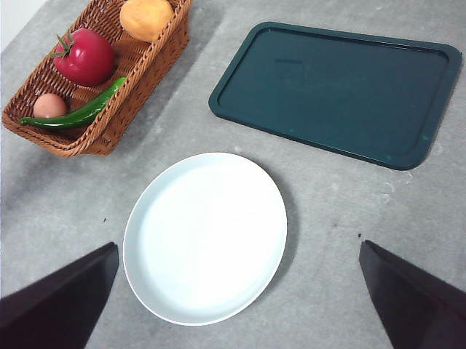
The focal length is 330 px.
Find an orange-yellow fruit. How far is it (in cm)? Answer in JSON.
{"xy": [146, 17], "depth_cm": 46.4}
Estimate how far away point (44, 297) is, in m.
0.083
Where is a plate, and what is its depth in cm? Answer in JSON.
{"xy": [205, 235], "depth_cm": 35.7}
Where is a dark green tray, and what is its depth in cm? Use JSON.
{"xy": [335, 90], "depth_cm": 39.0}
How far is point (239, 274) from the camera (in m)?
0.327
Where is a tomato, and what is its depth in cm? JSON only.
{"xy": [84, 57], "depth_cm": 47.4}
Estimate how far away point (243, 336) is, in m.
0.306
